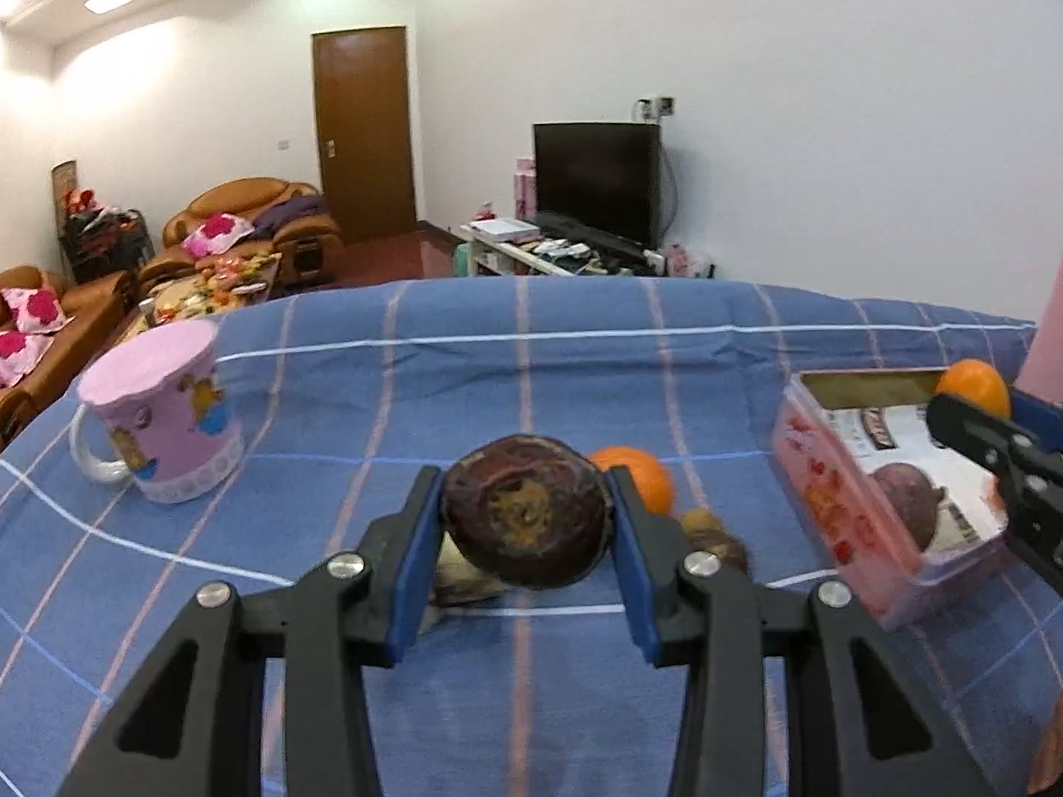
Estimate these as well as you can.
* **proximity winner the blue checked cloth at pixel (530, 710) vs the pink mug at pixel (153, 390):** The blue checked cloth.
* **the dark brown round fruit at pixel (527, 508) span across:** 4 cm.
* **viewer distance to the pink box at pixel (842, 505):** 17 cm.
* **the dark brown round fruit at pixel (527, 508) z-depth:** 10 cm.
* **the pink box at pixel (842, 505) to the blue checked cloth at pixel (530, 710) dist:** 16 cm.
